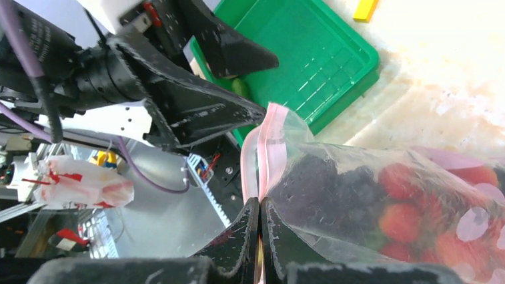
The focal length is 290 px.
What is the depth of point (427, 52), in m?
0.39
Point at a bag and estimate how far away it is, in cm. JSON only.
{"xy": [79, 185], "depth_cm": 65.8}
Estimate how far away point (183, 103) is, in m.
0.23
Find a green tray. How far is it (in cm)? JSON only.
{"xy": [324, 75], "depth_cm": 48.3}
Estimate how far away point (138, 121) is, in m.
0.48
